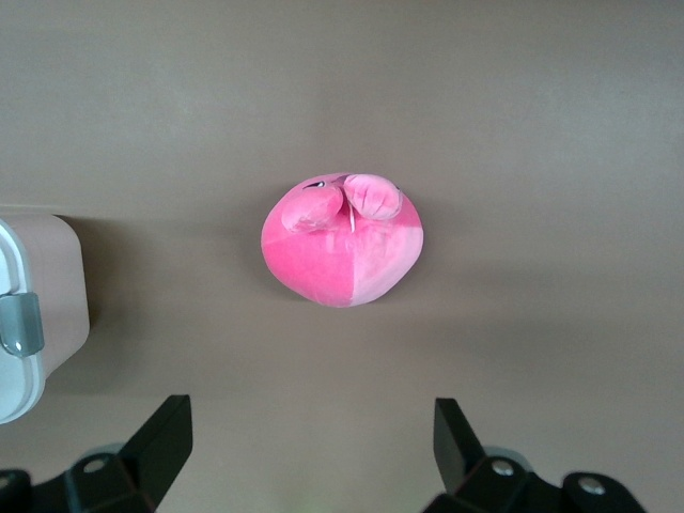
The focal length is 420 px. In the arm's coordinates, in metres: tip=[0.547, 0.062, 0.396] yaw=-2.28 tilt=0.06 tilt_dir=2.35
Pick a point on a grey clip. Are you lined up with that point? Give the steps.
Grey clip: at (22, 341)
Spot straight below the gripper: (332, 272)
Error right in the picture: about -0.299 m
Error up in the picture: about -0.056 m
Picture right, in the arm's axes = (cos(yaw), sin(yaw)) = (cos(-2.28), sin(-2.28)) = (-0.651, -0.759)
Picture up, in the arm's axes = (-sin(yaw), cos(yaw)) = (0.759, -0.651)
Move = error right * picture right + error up * picture up = -0.299 * (-0.651, -0.759) + (-0.056) * (0.759, -0.651) = (0.152, 0.263) m
New position = tip + move = (0.547, 0.062) + (0.152, 0.263) = (0.699, 0.325) m
Length of the move = sqrt(0.152^2 + 0.263^2) = 0.304 m
Lined up (within 0.02 m)? 0.304 >= 0.02, so no
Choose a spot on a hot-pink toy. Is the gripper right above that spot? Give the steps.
Hot-pink toy: at (343, 235)
Spot straight below the gripper: (332, 272)
Error right in the picture: about 0.012 m
Error up in the picture: about 0.038 m
Picture right, in the arm's axes = (cos(yaw), sin(yaw)) = (cos(-2.28), sin(-2.28)) = (-0.651, -0.759)
Picture up, in the arm's axes = (-sin(yaw), cos(yaw)) = (0.759, -0.651)
Move = error right * picture right + error up * picture up = 0.012 * (-0.651, -0.759) + 0.038 * (0.759, -0.651) = (0.021, -0.034) m
New position = tip + move = (0.547, 0.062) + (0.021, -0.034) = (0.568, 0.028) m
Length of the move = sqrt(0.021^2 + (-0.034)^2) = 0.040 m
Lined up (within 0.02 m)? 0.040 >= 0.02, so no
